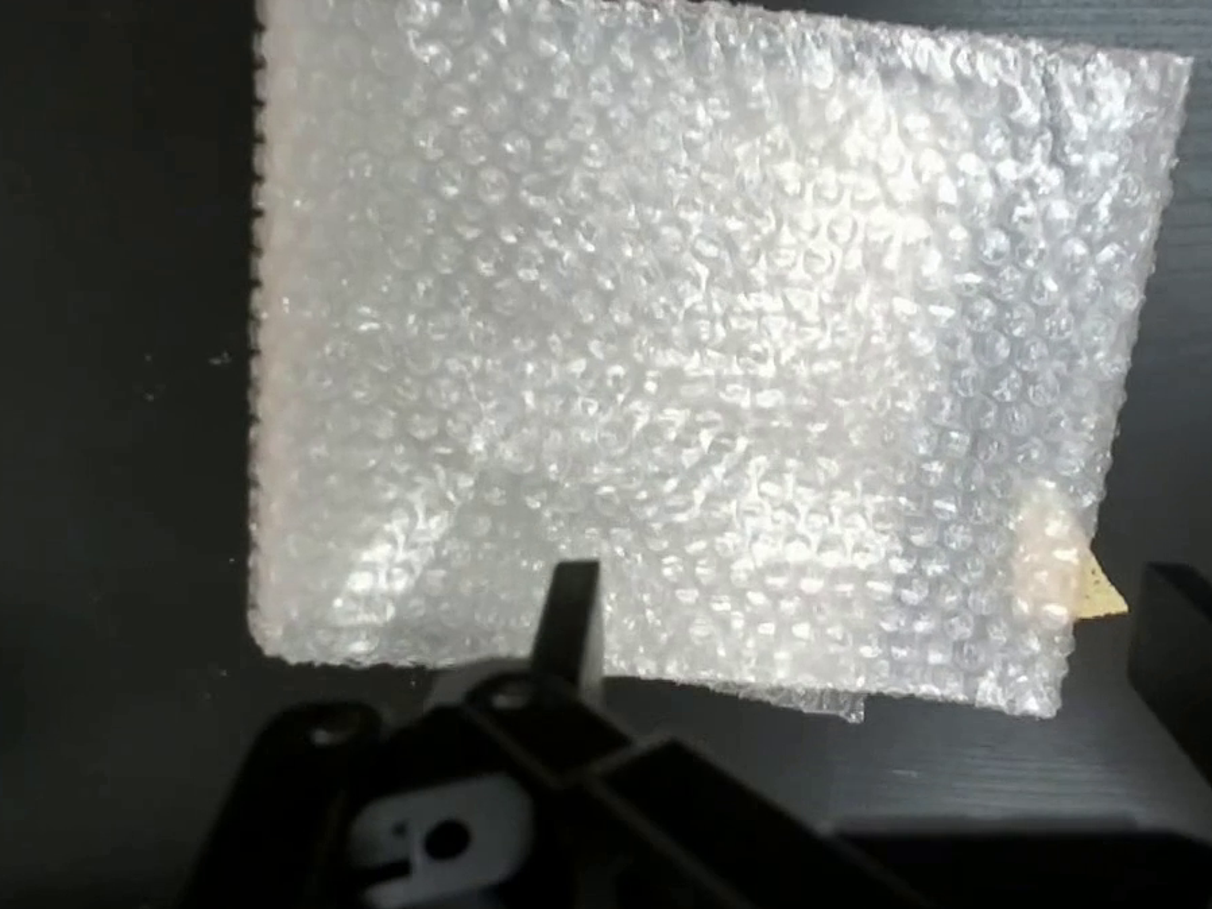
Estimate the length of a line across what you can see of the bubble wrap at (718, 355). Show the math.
Actual span ~ 30.0 cm
Opposite edges: (251, 306), (1123, 398)
Apparent span = sqrt((1123 - 251)**2 + (398 - 306)**2) = 877 px
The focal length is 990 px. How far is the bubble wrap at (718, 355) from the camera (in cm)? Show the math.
Depth = focal length * actual span / apparent span = 990 * 30.0 / 877 = 33.9 cm
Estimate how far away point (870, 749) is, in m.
0.375
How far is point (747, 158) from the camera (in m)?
0.315
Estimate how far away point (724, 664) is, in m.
0.359
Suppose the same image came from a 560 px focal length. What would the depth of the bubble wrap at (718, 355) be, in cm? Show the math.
Depth = focal length * actual span / apparent span = 560 * 30.0 / 877 = 19.2 cm
